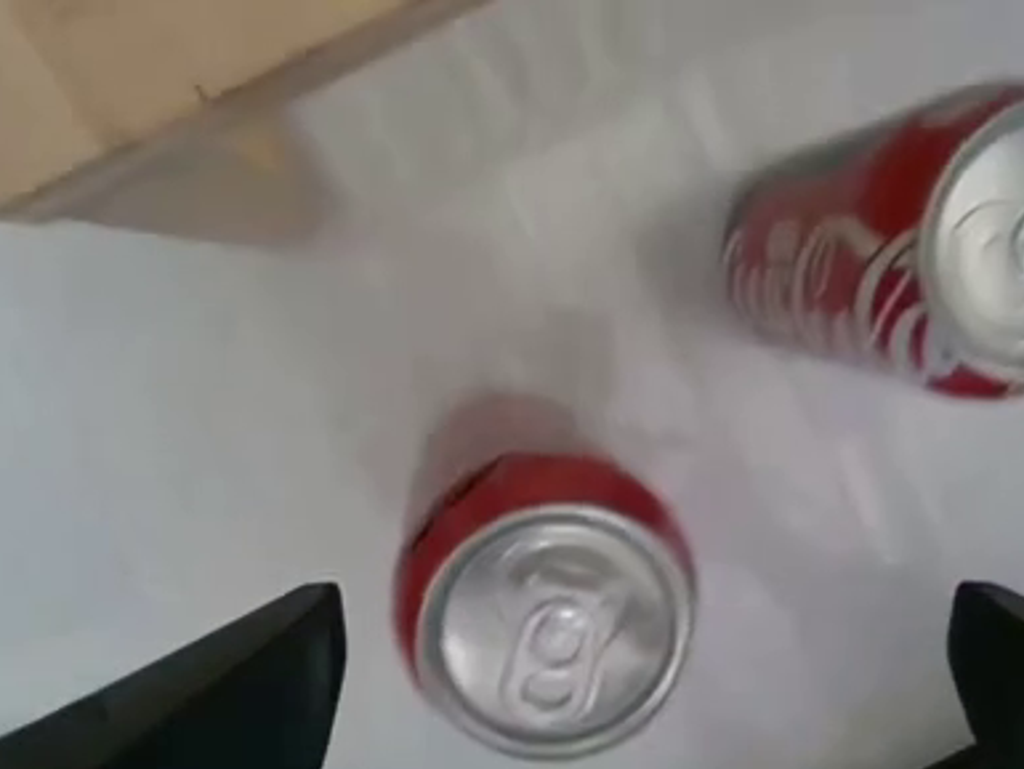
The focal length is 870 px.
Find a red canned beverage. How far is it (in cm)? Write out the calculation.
Pixel: (950, 243)
Edge pixels: (901, 116), (1012, 393)
Span in the image = √((1012 − 901)² + (393 − 116)²) = 298 px
Actual span ≈ 6.0 cm
Depth = focal length × actual span / span in the image = 870 × 6.0 / 298 = 17.5 cm
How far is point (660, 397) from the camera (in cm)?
28.5
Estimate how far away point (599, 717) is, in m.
0.164
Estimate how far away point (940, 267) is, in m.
0.165
